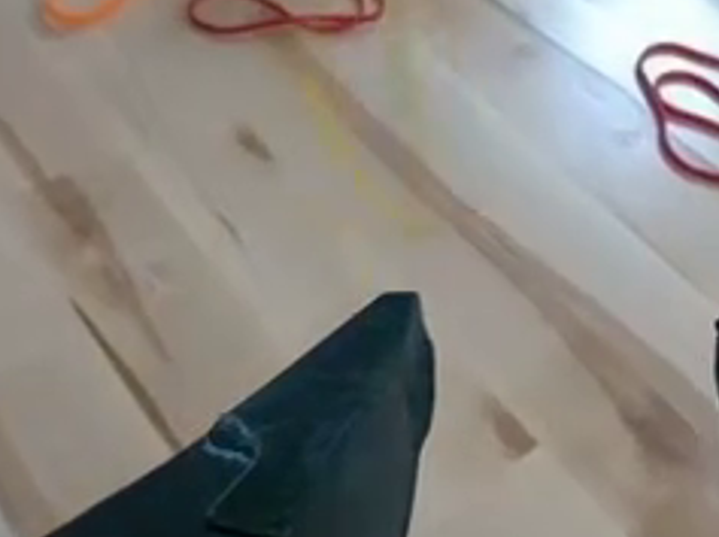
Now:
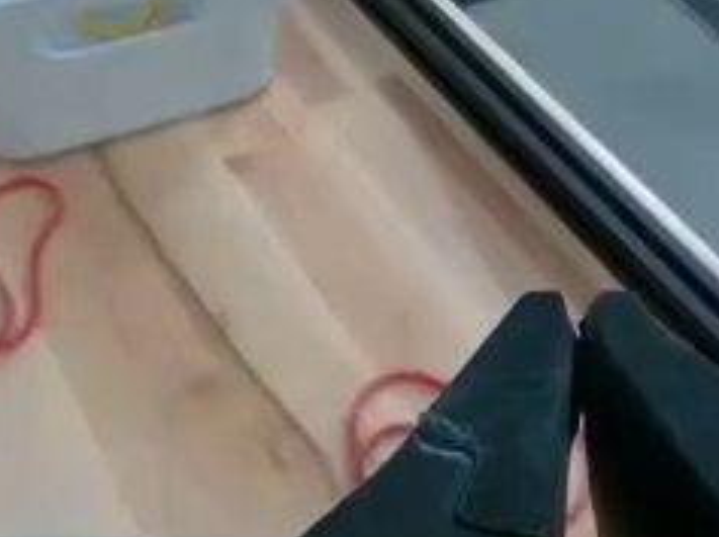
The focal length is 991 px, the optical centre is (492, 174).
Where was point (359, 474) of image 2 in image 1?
[657, 100]
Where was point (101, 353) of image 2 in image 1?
[440, 27]
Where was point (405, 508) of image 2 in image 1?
on the gripper
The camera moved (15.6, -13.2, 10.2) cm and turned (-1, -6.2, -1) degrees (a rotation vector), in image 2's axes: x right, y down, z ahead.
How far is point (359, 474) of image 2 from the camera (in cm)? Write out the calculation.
In image 1: (657, 100)
Lens distortion: small
With the camera's turn undone = (657, 100) rotated by (1, 6.2, 1) degrees = (771, 84)
Shift in x = 771 − 359 = 412 px
Pixels from centre = 771 − 492 = 279 px
Depth = (focal length × move right − pixels from centre × move ahead) / shift = (991 × 15.6 − 279 × 10.2) / 412 = (15459.6 − 2845.8) / 412 = 12613.8 / 412 = 30.6 cm
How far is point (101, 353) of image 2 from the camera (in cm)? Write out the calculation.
In image 1: (440, 27)
Lens distortion: small
With the camera's turn undone = (440, 27) rotated by (1, 6.2, 1) degrees = (550, 9)
Shift in x = 550 − 101 = 449 px
Pixels from centre = 550 − 492 = 58 px
Depth = (focal length × move right − pixels from centre × move ahead) / shift = (991 × 15.6 − 58 × 10.2) / 449 = (15459.6 − 591.6) / 449 = 14868 / 449 = 33.1 cm
